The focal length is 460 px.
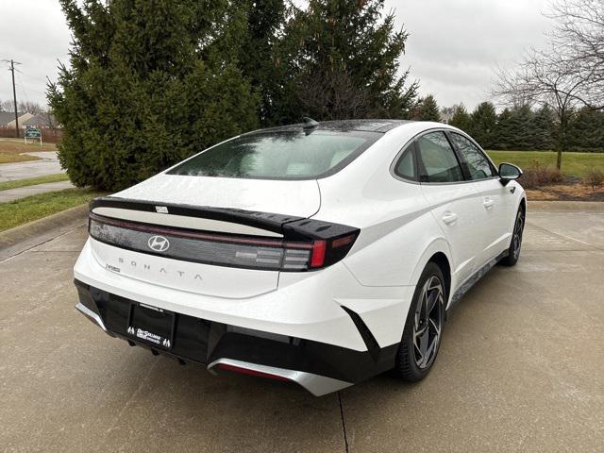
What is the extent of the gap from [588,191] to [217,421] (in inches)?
448

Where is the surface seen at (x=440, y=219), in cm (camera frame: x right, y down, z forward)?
(83, -4, 274)

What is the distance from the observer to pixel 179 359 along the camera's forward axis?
2098mm

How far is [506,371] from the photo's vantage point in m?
2.73

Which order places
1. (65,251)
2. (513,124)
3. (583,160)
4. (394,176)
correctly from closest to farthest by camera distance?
(394,176) < (65,251) < (583,160) < (513,124)

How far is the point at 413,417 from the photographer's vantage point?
2.29 m

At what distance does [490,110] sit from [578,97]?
26884 millimetres

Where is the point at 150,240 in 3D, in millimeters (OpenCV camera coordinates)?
(-721, 65, 2172)

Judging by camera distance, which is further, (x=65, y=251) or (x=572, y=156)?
(x=572, y=156)

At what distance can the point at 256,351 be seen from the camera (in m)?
1.90

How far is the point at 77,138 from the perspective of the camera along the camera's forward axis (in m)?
8.41

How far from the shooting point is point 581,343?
3094mm

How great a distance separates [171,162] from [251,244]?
6.98 m

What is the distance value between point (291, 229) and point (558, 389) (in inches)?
72.6

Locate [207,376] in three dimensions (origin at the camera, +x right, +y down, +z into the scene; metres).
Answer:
(-0.56, 0.89, 2.71)

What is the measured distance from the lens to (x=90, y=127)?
8250mm

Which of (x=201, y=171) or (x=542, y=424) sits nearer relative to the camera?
(x=542, y=424)

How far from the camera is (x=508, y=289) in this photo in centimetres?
420

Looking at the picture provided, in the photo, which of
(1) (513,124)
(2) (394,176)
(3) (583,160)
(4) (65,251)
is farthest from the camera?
(1) (513,124)

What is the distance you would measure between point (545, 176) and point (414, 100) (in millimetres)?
5147

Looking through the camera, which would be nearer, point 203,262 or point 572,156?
point 203,262

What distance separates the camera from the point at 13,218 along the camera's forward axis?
6.59 metres

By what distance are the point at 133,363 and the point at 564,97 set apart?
549 inches
